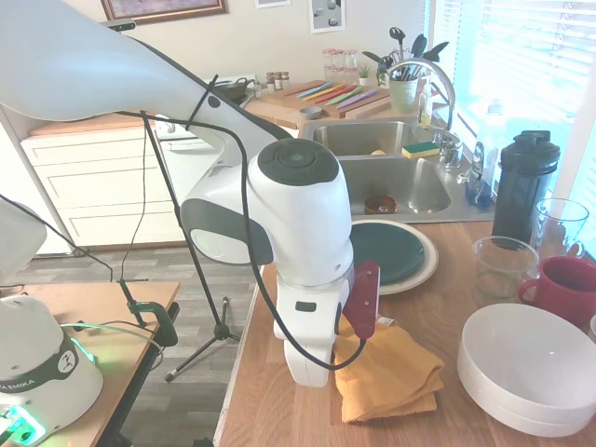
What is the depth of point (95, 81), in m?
0.34
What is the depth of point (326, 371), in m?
0.39
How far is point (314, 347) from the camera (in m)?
0.38
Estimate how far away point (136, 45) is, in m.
0.37
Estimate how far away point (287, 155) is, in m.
0.32
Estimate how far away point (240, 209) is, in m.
0.34
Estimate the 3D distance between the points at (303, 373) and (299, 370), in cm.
0.7
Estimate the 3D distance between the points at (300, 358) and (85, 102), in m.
0.33
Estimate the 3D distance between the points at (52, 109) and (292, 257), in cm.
26.1
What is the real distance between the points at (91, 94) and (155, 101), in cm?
7.5
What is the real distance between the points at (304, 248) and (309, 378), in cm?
16.0
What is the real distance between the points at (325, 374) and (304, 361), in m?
0.03
